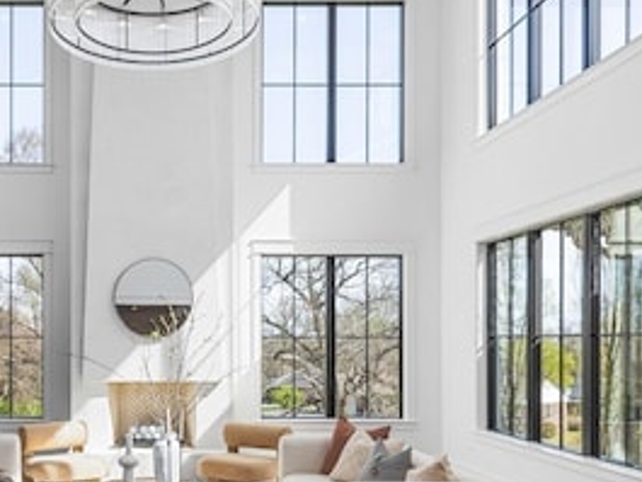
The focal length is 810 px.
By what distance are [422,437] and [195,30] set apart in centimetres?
504

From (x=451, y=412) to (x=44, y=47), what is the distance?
234 inches

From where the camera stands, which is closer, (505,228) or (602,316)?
(602,316)

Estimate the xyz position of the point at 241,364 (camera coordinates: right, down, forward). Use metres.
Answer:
(-0.86, 1.33, 8.55)

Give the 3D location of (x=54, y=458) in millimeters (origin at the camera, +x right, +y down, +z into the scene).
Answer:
(-2312, 1893, 6592)

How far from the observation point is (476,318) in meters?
8.39

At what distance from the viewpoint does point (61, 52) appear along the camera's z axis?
8.83m

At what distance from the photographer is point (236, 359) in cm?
854

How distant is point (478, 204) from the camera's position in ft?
27.7

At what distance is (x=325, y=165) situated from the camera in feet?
30.1

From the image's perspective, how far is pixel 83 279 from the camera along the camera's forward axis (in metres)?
8.27

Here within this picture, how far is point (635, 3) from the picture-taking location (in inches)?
250

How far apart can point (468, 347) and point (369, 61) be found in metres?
3.38

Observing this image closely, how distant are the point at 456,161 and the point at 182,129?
2874 millimetres

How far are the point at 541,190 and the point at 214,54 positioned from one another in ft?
9.98

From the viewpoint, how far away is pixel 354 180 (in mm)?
9229

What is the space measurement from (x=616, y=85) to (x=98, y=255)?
4.85 meters

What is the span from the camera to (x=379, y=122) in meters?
9.50

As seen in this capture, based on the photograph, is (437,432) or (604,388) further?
(437,432)

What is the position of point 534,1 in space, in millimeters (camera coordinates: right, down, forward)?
(1786, -2048, 7907)

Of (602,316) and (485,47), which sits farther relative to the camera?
(485,47)
